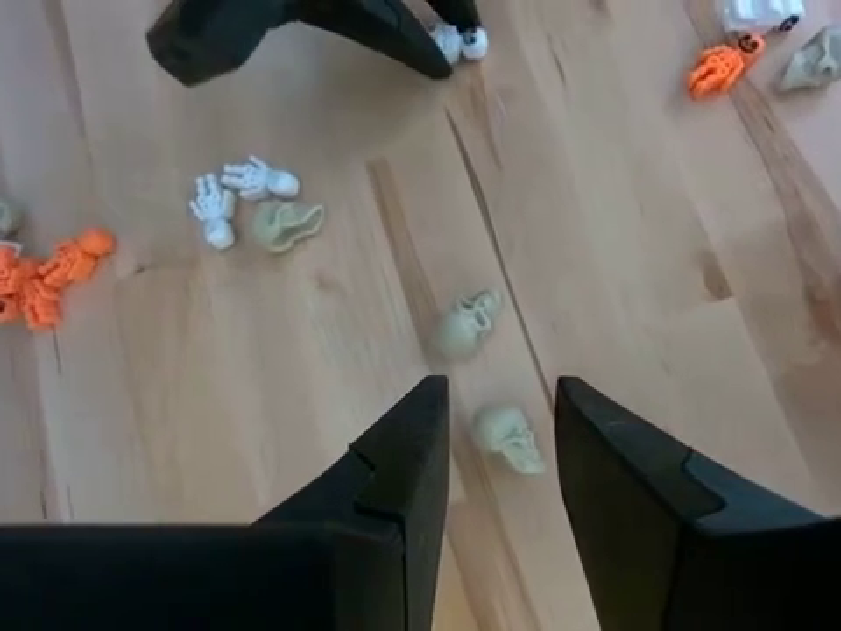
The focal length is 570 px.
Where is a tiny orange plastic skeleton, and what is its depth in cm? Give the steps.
Position in the image: (726, 62)
Endpoints: (691, 95), (750, 36)
Span in the image = sqrt((750 - 691)^2 + (95 - 36)^2) = 83 px
True span: about 3.5 cm
Distance = focal length * true span / span in the image = 570 * 3.5 / 83 = 24.0 cm
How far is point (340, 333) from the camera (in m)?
0.251
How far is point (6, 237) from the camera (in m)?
0.272
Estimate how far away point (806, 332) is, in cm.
22.8
